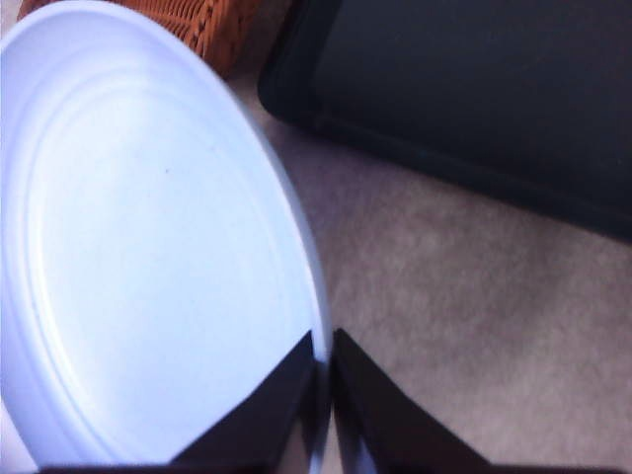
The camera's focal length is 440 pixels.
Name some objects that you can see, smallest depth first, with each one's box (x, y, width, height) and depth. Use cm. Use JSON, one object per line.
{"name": "black tray", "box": [260, 0, 372, 241], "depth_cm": 23.3}
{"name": "brown wicker basket", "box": [18, 0, 243, 76], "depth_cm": 25.9}

